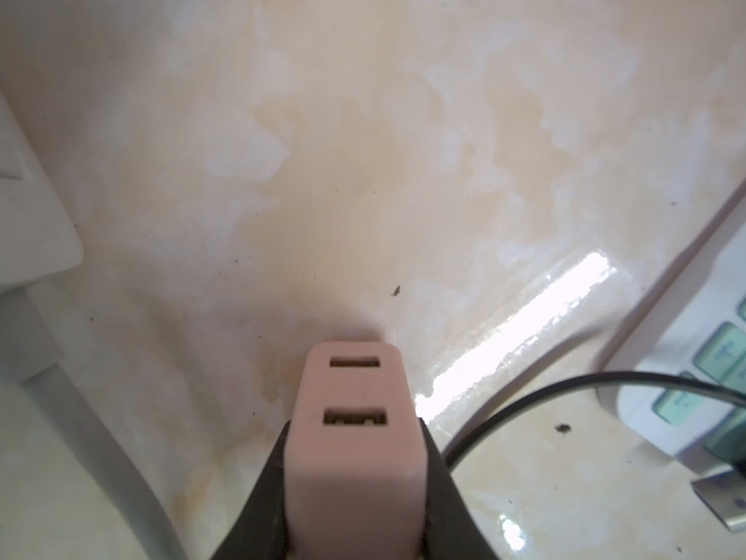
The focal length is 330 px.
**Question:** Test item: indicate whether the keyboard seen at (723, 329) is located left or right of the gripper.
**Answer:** Right, judging by the image.

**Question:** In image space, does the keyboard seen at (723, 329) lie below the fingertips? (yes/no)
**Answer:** No.

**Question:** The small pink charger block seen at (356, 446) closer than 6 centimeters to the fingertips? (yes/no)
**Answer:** Yes.

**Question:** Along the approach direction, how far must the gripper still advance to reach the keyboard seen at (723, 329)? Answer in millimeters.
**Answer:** I'd say 11 millimeters.

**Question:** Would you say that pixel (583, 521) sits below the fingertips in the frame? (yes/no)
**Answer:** Yes.

